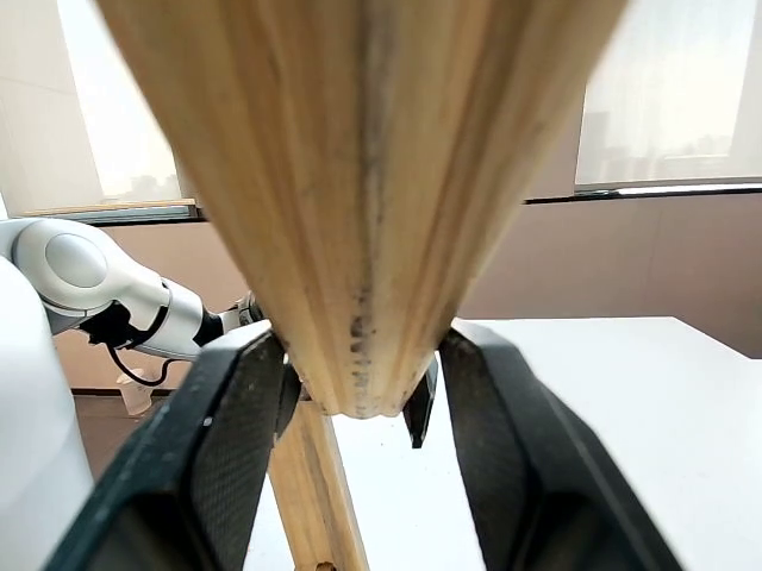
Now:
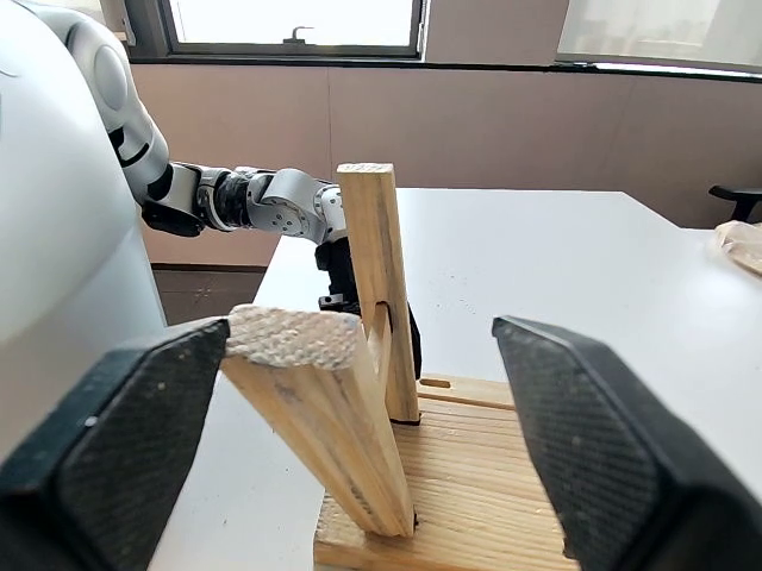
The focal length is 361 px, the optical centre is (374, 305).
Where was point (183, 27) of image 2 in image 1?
hidden
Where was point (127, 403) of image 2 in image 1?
on the gripper
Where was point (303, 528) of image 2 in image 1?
out of view
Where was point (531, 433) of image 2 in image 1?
on the gripper
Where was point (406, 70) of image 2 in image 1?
hidden
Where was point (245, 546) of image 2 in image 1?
out of view
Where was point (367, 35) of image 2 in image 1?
hidden
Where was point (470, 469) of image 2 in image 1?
out of view
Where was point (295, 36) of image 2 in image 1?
hidden
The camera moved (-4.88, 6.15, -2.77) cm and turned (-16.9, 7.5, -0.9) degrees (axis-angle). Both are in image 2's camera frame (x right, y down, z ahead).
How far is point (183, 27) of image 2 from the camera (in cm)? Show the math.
In image 1: hidden, so can't triangulate
Estimated depth ≈ 126.2 cm
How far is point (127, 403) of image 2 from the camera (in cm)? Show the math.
In image 1: it moves with the camera, so can't triangulate
Estimated depth ≈ 6.2 cm
